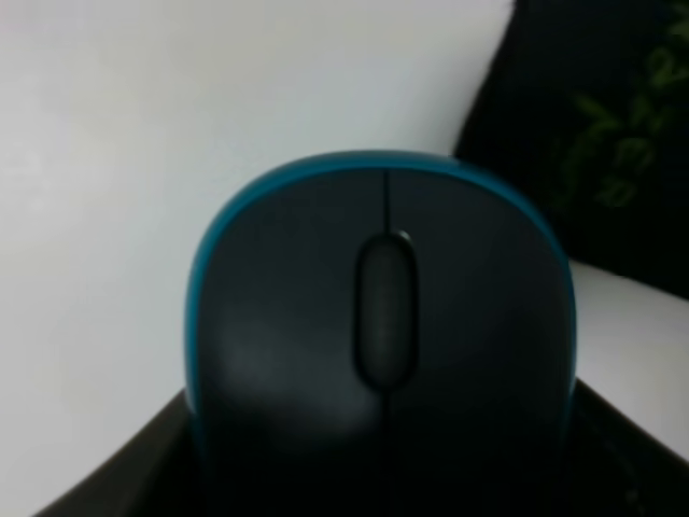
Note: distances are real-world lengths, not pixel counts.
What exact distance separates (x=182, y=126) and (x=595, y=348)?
181 millimetres

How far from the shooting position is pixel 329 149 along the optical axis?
237 mm

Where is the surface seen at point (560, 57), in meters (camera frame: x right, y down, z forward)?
(0.076, -0.070, 0.232)

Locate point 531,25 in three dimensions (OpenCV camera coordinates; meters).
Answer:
(0.065, -0.080, 0.229)

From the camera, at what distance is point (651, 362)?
26.8cm

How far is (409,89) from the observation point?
23.3 cm

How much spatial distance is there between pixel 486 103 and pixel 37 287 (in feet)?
0.580

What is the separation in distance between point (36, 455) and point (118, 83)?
14.9cm

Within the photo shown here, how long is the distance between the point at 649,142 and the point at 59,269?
22.1 cm

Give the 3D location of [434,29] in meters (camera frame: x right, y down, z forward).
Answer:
(0.032, -0.078, 0.228)

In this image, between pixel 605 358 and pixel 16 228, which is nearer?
pixel 16 228

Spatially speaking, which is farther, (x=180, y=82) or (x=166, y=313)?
(x=166, y=313)

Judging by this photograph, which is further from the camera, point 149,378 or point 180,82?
point 149,378

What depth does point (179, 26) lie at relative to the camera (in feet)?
0.729

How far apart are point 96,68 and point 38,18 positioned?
0.92 inches

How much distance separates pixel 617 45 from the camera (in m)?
0.232

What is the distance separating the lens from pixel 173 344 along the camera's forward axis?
0.253m

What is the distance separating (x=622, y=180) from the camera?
0.805ft

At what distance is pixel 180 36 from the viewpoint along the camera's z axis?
223 millimetres

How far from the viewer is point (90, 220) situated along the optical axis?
23.8 centimetres
